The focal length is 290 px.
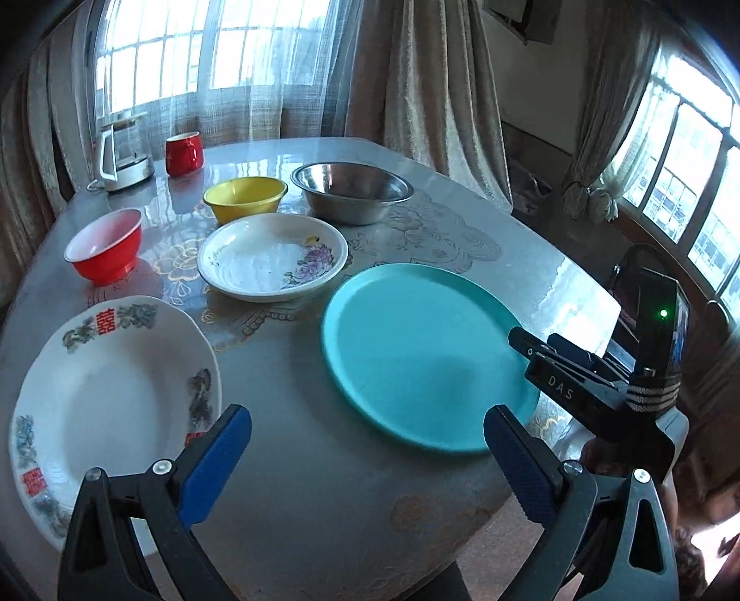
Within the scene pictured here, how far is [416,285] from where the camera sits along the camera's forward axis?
11.57 inches

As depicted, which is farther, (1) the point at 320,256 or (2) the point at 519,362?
(1) the point at 320,256

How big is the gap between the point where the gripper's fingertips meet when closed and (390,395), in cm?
7.6

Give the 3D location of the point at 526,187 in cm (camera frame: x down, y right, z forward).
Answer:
(-102.4, 121.0, 174.4)

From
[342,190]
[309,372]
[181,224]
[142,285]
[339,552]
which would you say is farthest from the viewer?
[342,190]

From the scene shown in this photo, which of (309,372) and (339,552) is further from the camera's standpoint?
(309,372)

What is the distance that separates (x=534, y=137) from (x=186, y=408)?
100.22 inches

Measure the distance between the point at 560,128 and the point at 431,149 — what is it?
1442 mm

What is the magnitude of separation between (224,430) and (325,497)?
0.095m

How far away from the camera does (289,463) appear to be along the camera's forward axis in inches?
6.18

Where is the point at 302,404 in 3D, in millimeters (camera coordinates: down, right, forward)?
(57, -45, 188)

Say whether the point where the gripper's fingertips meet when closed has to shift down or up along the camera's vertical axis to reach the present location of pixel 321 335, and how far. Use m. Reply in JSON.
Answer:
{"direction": "up", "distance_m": 0.024}

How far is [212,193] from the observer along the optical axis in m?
0.319

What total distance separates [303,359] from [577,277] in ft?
1.690

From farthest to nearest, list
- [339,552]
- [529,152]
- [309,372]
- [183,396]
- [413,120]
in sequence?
[529,152], [413,120], [309,372], [183,396], [339,552]

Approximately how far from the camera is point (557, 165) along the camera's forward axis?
156.6cm

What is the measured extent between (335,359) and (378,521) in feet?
0.384

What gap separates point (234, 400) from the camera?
0.178m

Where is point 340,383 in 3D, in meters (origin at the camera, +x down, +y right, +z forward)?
(0.041, -0.018, 0.189)

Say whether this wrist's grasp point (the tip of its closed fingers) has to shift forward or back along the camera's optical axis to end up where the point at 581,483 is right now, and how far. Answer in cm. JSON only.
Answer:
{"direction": "back", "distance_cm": 7.8}

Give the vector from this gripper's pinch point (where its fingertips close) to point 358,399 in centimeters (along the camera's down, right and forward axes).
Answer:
(1.7, -0.6, 5.5)

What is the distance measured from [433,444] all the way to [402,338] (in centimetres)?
9.8

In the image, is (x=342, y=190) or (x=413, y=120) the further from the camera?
(x=413, y=120)

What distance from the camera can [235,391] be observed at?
0.599ft

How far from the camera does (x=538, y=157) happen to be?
1.661 m

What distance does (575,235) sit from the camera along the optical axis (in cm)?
160.0

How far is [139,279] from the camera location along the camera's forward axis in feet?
0.779
